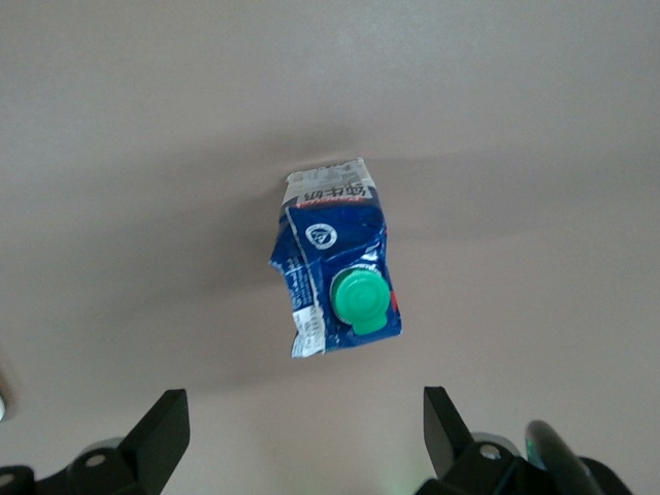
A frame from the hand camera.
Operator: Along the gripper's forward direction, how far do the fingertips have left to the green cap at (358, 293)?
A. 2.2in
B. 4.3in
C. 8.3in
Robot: A
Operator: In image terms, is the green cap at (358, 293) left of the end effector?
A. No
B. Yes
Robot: A
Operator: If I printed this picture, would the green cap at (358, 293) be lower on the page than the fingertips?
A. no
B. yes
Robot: A
